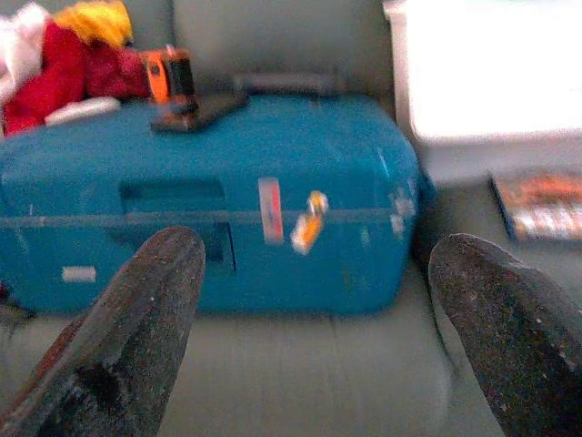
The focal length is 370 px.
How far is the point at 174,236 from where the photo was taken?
9.2cm

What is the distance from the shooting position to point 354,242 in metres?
0.450

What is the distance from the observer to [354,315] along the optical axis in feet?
1.686

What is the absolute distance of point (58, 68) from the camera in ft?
2.220

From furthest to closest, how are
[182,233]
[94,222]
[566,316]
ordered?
[94,222] → [182,233] → [566,316]

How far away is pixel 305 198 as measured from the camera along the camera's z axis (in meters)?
0.426

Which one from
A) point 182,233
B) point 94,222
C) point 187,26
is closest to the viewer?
point 182,233

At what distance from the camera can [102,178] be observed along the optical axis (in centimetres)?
43.1

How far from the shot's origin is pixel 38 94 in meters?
0.652

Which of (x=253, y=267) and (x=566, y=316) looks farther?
(x=253, y=267)

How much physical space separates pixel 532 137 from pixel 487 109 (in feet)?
0.344

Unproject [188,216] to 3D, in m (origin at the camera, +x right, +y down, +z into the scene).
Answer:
(-0.127, -0.004, 0.444)

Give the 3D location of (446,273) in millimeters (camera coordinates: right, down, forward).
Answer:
(40, 14, 96)

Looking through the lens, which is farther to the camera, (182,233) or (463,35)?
(463,35)

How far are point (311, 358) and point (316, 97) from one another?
0.412m

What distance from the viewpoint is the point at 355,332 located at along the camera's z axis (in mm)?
509

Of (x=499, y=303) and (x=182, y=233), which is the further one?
(x=182, y=233)

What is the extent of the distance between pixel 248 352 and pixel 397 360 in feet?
0.673

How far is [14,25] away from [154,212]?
0.661 metres

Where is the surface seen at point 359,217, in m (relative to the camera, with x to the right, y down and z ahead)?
(0.077, -0.003, 0.433)

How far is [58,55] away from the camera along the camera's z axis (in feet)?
2.236

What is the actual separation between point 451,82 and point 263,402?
522 millimetres

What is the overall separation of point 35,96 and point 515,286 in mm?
800
